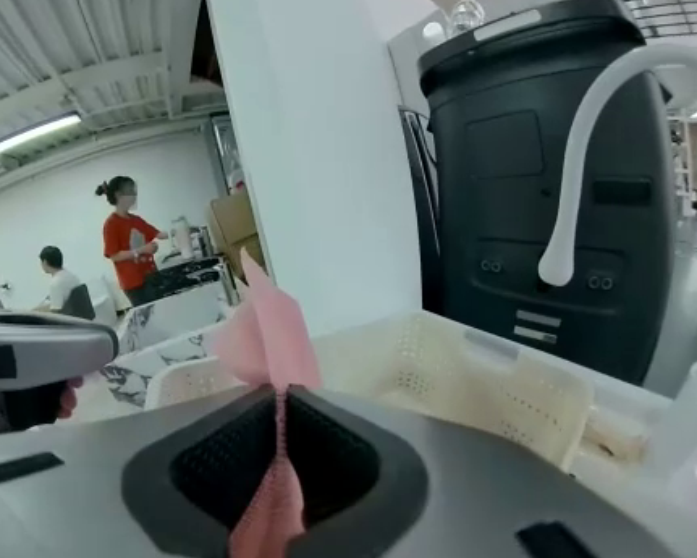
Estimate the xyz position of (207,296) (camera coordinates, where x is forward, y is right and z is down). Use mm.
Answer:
(849, -547, 76)

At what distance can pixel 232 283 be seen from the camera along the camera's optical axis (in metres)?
0.717

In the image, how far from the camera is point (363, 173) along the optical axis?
0.381 m

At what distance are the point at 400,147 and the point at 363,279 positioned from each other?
0.250 meters

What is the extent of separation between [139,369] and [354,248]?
1.793ft

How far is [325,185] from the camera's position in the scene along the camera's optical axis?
0.343m

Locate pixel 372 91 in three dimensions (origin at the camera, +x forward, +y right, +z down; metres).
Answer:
(0.365, 0.057, -0.321)

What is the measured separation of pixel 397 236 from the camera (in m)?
0.454

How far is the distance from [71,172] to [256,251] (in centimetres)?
336.8

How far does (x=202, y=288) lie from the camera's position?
833mm

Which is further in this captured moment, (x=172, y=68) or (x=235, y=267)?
(x=172, y=68)

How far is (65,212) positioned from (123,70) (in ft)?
6.929

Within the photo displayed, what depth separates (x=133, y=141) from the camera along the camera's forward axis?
2.216 meters

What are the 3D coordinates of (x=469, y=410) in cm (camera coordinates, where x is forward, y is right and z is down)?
(29.5, 16.2, 16.7)

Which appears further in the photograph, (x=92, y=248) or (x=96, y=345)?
(x=92, y=248)

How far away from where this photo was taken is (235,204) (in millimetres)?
1210

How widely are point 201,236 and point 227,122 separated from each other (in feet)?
3.565

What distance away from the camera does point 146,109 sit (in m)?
2.013

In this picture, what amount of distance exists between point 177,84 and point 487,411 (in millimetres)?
3416

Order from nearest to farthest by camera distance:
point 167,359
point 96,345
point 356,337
1. point 96,345
2. point 356,337
3. point 167,359

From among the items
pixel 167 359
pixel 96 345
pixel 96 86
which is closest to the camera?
pixel 96 345

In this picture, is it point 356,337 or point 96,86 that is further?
point 96,86

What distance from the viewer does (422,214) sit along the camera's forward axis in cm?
90.2
